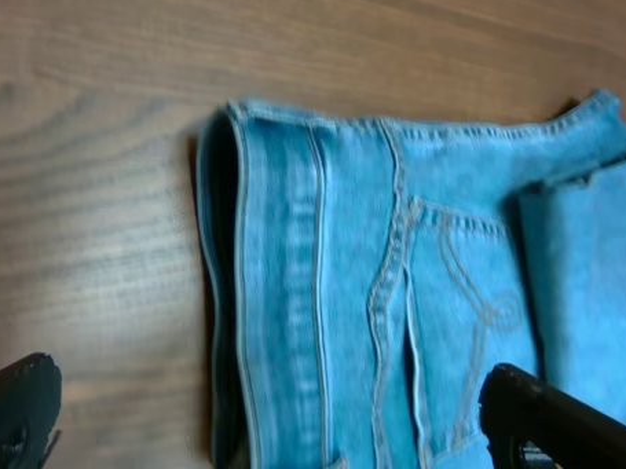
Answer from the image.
depth at the denim: 0.26 metres
the denim left/right of gripper: Right
